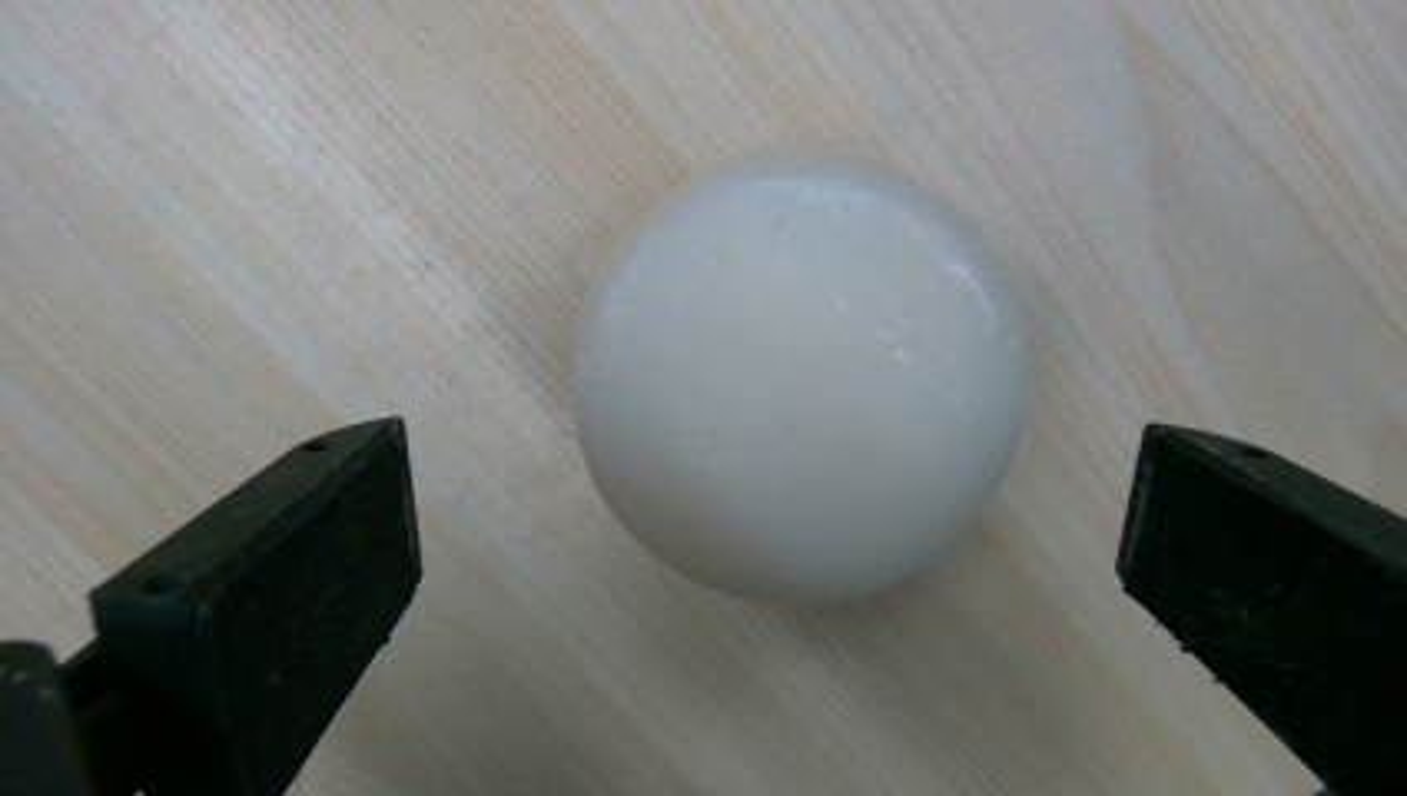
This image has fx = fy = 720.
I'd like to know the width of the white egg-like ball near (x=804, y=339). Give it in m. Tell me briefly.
Approximately 0.063 metres.

